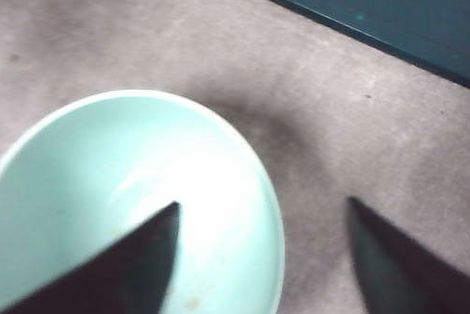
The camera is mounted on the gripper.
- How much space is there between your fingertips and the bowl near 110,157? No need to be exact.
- That's about 11 cm.
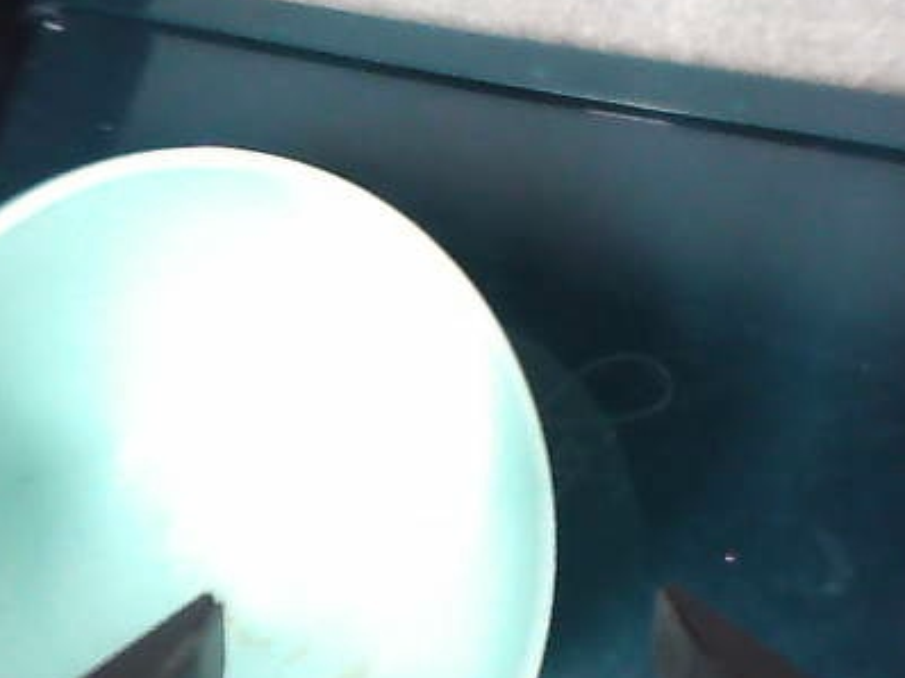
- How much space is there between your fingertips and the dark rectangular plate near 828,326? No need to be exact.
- That's about 10 cm.
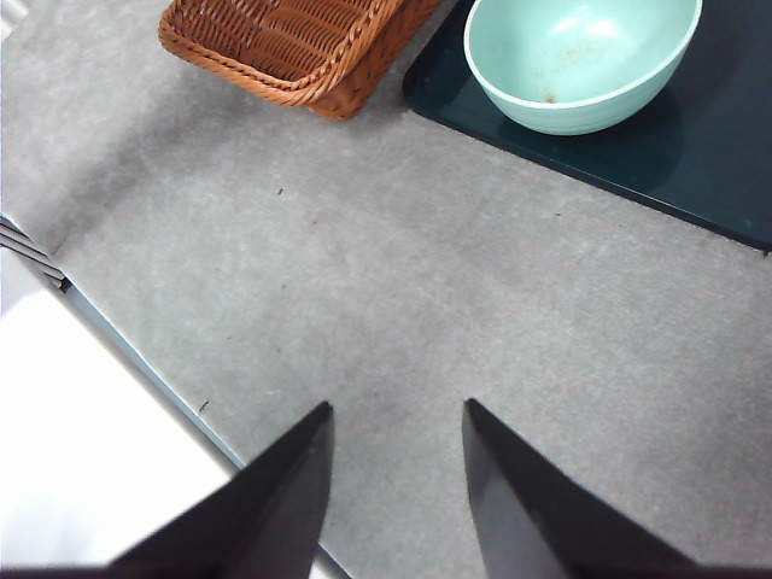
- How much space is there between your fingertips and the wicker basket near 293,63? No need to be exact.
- That's about 38 cm.
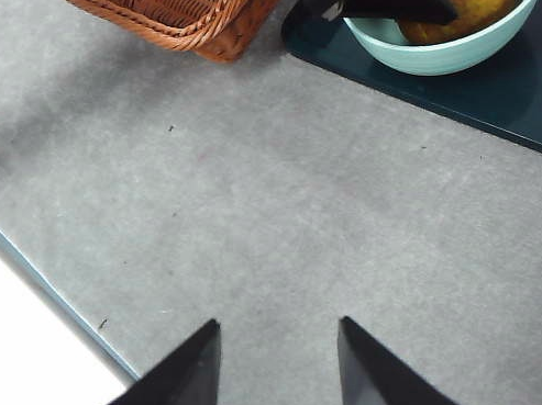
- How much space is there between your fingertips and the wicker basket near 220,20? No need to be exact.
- That's about 27 cm.
